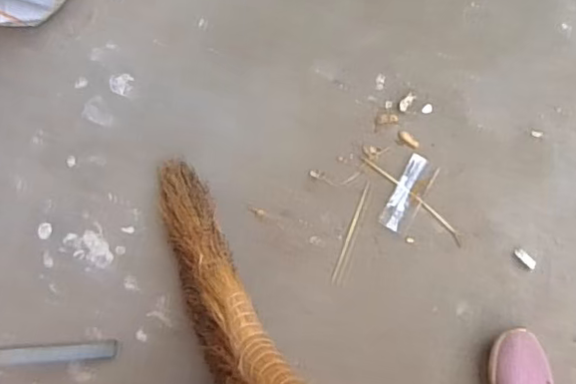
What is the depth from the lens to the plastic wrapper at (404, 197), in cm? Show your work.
Opposite edges: (420, 154), (386, 229)
True size across the line of sight ~ 13.6 cm
Apparent size = sqrt((420 - 386)**2 + (229 - 154)**2) = 82 px
Focal length ~ 560 px
Distance = focal length * true size / apparent size = 560 * 13.6 / 82 = 92.9 cm
